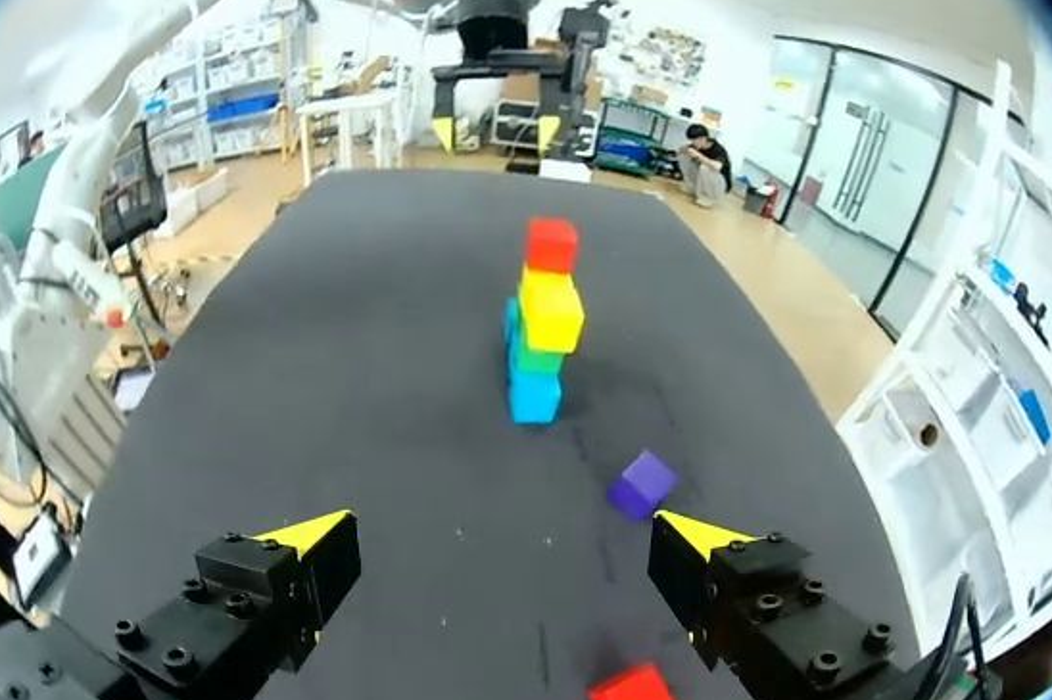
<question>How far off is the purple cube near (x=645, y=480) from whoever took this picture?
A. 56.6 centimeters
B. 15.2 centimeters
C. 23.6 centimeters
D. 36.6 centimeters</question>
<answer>C</answer>
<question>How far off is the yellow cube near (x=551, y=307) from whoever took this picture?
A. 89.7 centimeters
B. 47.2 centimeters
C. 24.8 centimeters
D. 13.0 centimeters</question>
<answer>C</answer>
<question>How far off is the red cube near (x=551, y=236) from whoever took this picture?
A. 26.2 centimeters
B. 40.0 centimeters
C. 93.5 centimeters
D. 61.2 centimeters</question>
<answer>A</answer>
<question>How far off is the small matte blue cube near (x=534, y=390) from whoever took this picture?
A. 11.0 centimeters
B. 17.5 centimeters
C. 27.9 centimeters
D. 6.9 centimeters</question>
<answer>C</answer>
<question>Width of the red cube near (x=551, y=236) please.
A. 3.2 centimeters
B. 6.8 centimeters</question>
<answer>A</answer>
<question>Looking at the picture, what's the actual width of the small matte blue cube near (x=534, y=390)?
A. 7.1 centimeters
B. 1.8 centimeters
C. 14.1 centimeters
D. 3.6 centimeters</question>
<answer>D</answer>
